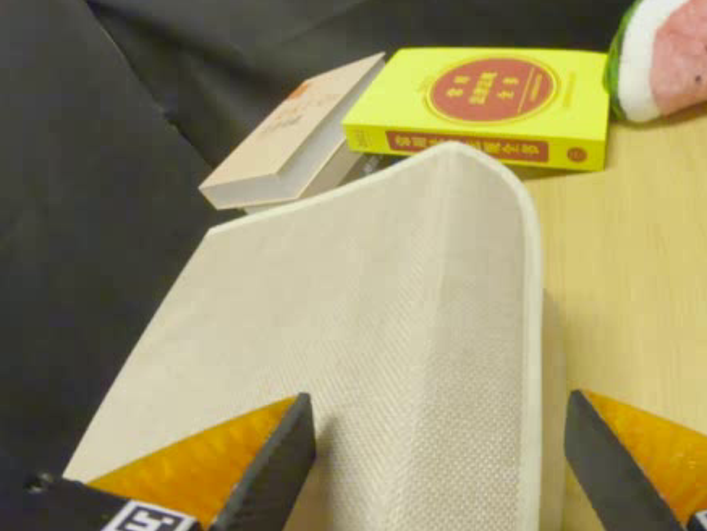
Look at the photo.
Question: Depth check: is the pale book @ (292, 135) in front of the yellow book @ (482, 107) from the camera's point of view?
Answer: no

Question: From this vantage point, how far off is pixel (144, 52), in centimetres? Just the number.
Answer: 86.9

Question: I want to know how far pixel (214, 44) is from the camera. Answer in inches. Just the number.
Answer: 32.6

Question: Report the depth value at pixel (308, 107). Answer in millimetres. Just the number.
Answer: 632

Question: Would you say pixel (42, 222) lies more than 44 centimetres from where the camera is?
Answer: yes

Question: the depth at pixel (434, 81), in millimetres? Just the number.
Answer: 524

